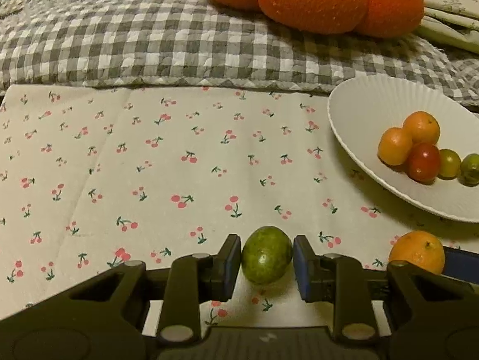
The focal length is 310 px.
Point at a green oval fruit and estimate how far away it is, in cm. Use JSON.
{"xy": [266, 255], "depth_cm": 14.8}
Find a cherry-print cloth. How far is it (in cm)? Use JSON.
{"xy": [146, 160], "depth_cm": 25.5}
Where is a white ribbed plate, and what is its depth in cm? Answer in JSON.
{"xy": [366, 98], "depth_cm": 31.8}
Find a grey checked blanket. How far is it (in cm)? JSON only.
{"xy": [146, 35], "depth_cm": 32.1}
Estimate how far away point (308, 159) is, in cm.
27.5
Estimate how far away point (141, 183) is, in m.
0.236
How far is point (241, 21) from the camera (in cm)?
35.2
